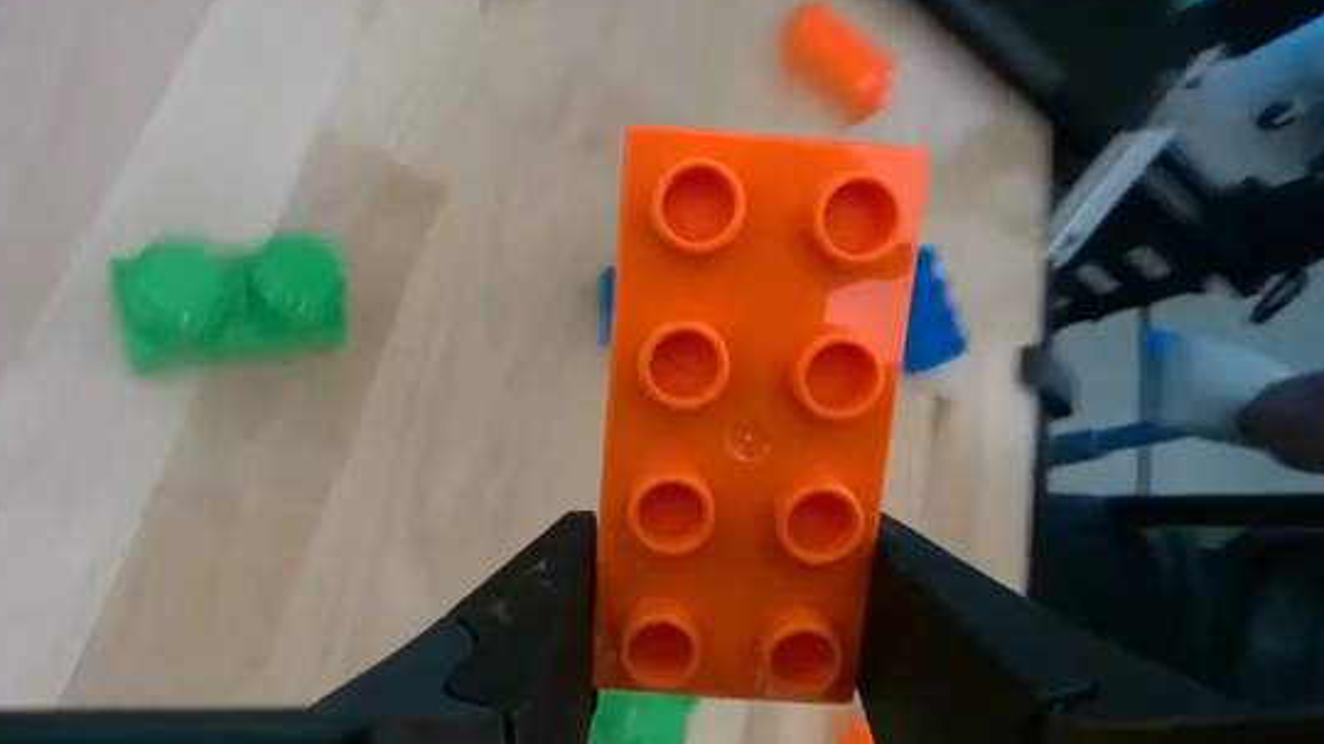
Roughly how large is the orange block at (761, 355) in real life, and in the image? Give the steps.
True size ~ 6.5 cm
Endpoints: (738, 699), (777, 135)
Size in pixels = sqrt((777 - 738)**2 + (699 - 135)**2) = 565 px
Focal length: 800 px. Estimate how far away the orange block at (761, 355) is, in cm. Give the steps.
Depth = focal length * true size / size in pixels = 800 * 6.5 / 565 = 9.2 cm
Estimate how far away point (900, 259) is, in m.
0.086
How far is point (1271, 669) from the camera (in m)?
0.715
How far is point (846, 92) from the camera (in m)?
0.438
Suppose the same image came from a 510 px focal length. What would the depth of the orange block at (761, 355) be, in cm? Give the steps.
Depth = focal length * true size / size in pixels = 510 * 6.5 / 565 = 5.9 cm
